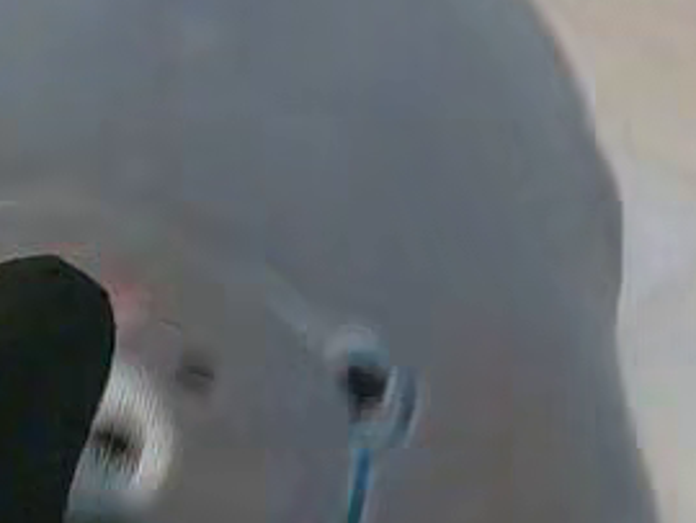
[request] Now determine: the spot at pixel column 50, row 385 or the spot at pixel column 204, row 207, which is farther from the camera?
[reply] spot at pixel column 204, row 207
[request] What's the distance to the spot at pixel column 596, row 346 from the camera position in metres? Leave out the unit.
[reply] 0.249
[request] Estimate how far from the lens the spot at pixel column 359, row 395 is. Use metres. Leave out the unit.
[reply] 0.167
